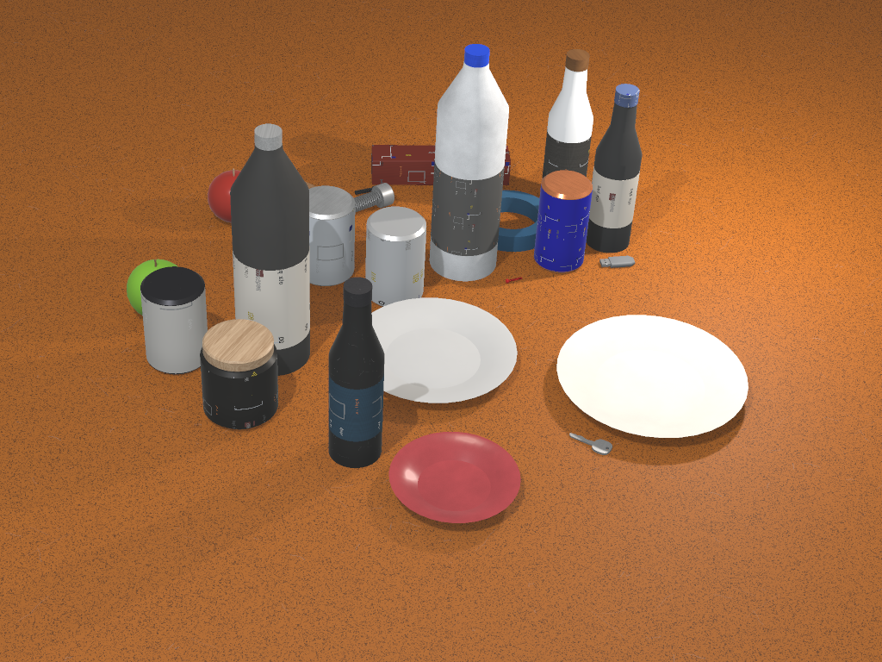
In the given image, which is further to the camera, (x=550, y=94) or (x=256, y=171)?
(x=550, y=94)

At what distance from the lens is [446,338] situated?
1.936 meters

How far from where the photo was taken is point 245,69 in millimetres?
2445

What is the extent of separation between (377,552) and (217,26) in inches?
46.91

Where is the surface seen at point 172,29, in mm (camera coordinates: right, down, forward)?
(-432, -485, 2535)

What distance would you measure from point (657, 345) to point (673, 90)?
65.6 centimetres

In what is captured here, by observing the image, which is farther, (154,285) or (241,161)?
(241,161)

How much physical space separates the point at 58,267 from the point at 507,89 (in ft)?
2.564

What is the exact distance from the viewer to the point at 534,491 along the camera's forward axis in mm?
1737

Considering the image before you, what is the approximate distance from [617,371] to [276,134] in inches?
20.02

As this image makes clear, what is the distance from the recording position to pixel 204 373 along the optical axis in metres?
1.760

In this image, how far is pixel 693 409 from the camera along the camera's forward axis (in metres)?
1.852

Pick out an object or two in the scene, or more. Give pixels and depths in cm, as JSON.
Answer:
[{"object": "bottle", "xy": [356, 382], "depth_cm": 167.6}]

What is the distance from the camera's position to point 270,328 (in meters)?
1.826

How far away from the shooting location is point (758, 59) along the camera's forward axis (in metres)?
2.547

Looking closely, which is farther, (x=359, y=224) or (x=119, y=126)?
(x=119, y=126)

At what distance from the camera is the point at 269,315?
1.815 meters

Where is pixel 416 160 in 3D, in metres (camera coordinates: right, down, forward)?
(-0.034, -0.236, 2.186)
